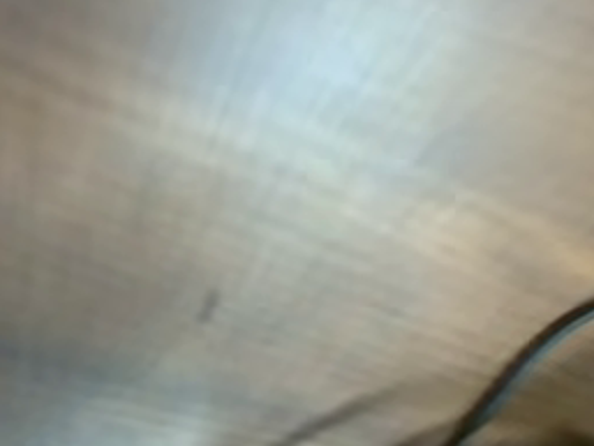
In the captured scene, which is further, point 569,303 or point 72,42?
point 569,303

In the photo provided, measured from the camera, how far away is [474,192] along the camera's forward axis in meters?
0.214

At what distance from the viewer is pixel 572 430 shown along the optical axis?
23.6 centimetres

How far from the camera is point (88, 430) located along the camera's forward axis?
0.208 meters

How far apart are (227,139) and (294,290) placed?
4.4 cm

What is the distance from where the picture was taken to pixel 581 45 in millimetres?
212

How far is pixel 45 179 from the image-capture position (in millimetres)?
195

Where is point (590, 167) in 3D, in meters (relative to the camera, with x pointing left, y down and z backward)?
(-0.089, -0.018, -0.219)

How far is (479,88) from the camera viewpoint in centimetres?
20.9

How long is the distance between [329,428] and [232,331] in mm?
42

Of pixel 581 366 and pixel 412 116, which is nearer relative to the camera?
pixel 412 116

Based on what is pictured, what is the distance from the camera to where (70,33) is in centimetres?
19.0

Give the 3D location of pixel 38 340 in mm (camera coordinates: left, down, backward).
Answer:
(62, 30, -202)

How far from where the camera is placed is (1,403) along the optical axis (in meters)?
0.203

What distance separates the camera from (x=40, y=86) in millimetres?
191

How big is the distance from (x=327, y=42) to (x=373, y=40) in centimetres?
1.2

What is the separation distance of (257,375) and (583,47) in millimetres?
133

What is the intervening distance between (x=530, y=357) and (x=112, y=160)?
5.26 inches

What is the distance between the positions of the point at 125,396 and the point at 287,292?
0.050m

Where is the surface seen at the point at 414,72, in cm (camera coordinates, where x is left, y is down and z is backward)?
(-3.2, -4.1, -20.5)

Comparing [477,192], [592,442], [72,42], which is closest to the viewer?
[72,42]

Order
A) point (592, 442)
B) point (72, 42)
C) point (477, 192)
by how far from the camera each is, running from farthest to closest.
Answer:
1. point (592, 442)
2. point (477, 192)
3. point (72, 42)

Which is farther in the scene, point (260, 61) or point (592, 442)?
point (592, 442)
